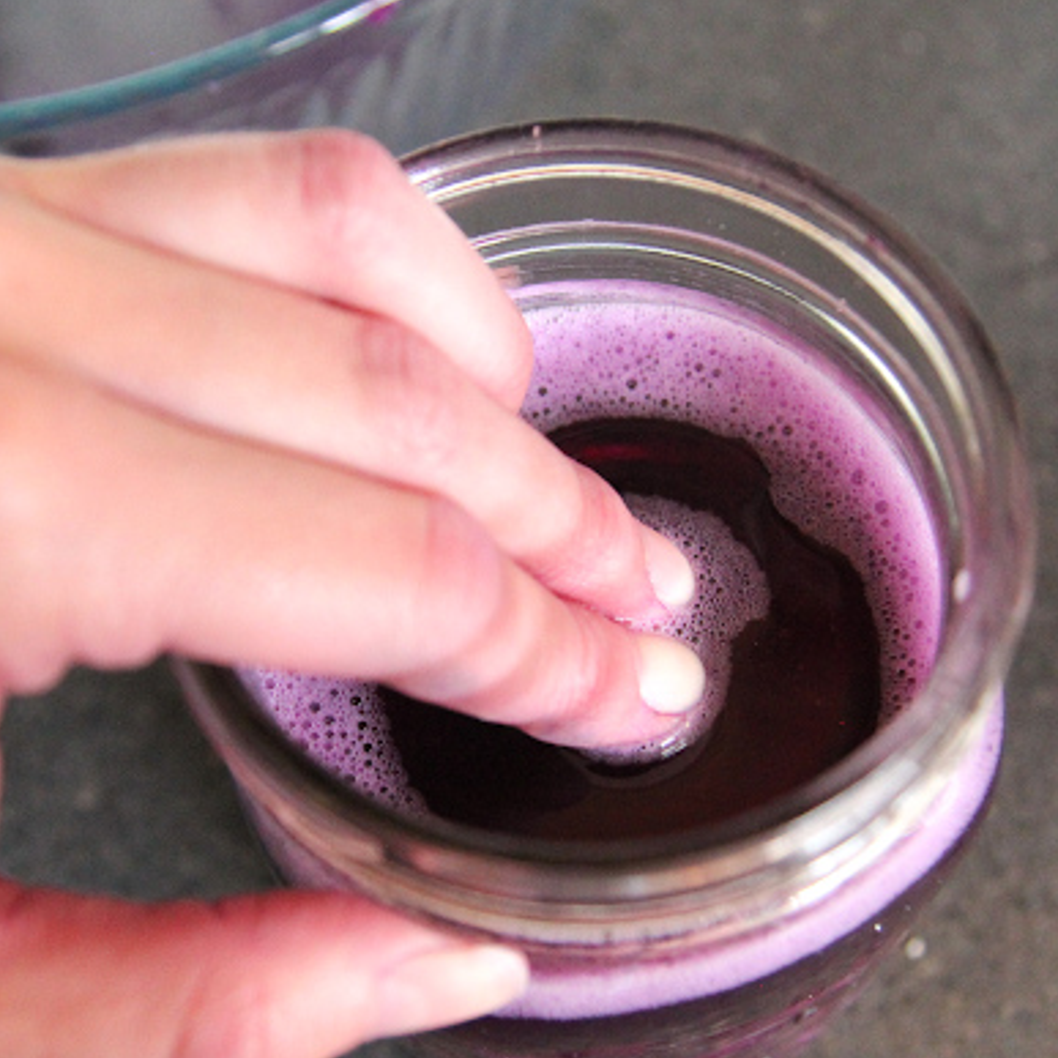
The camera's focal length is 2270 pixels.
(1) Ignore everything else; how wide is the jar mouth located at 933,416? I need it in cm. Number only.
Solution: 8.5
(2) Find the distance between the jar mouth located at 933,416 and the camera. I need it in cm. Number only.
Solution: 24.1
